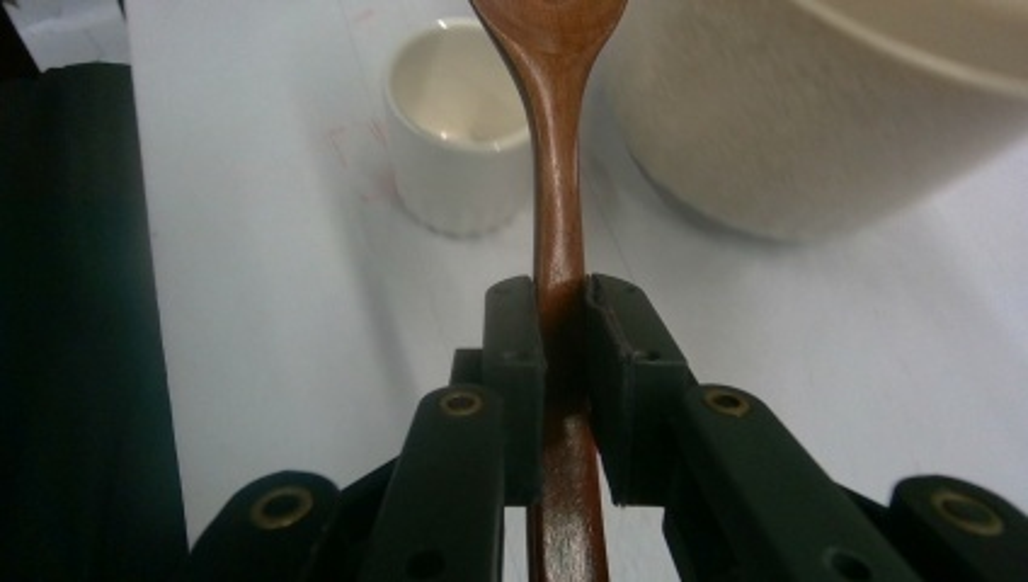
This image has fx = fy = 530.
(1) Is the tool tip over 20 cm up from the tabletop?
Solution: no
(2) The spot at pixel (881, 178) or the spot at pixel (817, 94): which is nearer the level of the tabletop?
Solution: the spot at pixel (881, 178)
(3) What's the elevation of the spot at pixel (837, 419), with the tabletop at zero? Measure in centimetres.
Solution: 0.0 cm
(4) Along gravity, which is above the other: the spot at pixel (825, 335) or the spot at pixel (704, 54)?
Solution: the spot at pixel (704, 54)
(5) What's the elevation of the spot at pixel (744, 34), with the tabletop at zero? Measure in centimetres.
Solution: 10.6 cm
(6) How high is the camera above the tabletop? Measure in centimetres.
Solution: 22.0 cm
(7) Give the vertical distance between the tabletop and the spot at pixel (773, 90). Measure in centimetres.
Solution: 9.6 cm
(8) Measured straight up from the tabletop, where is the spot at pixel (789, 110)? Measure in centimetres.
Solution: 9.2 cm
